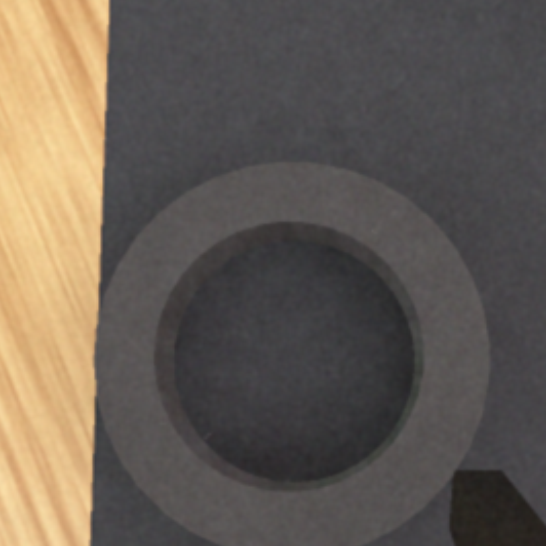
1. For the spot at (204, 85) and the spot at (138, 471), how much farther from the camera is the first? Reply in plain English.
The spot at (204, 85) is farther by 4.6 cm.
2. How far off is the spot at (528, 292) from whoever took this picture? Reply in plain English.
Maybe 21.6 cm.
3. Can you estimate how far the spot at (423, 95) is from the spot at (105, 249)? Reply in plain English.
Best guess: 11.5 cm.
